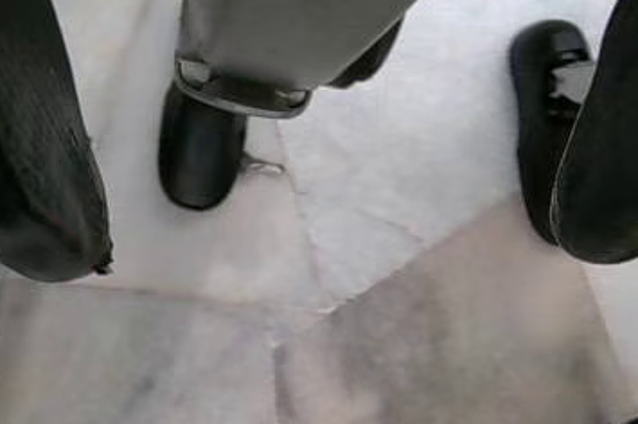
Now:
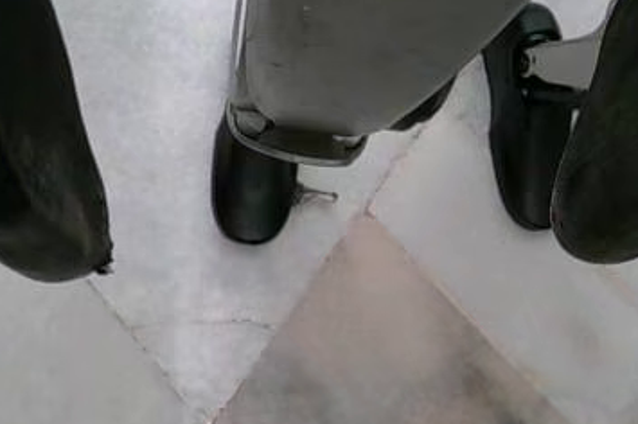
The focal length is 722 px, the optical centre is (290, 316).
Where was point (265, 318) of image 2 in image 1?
[421, 233]
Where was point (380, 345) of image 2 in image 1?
[511, 300]
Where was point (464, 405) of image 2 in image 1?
[563, 385]
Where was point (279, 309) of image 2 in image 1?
[436, 230]
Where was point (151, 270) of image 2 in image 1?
[337, 146]
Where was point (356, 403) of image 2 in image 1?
[470, 343]
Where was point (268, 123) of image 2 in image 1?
moved
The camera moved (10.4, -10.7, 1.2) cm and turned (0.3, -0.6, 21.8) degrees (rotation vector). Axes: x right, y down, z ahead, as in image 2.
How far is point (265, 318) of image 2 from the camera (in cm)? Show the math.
In image 1: (421, 233)
Lens distortion: small
With the camera's turn undone = (421, 233) rotated by (-0.3, 0.6, -21.8) degrees = (389, 192)
Disparity in y = 192 - 318 = -126 px
Pixels from centre = 192 - 316 = -124 px
Depth = (focal length · move down - pixels from centre · move ahead) / disparity = (722 · (-10.7) - (-124) · 1.2) / (-126) = (-7725.4 - (-148.8)) / (-126) = -7576.6 / (-126) = 60.1 cm
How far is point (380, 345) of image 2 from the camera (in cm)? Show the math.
In image 1: (511, 300)
Lens distortion: small
With the camera's turn undone = (511, 300) rotated by (-0.3, 0.6, -21.8) degrees = (498, 221)
Disparity in y = 221 - 345 = -124 px
Pixels from centre = 221 - 316 = -95 px
Depth = (focal length · move down - pixels from centre · move ahead) / disparity = (722 · (-10.7) - (-95) · 1.2) / (-124) = (-7725.4 - (-114)) / (-124) = -7611.4 / (-124) = 61.4 cm
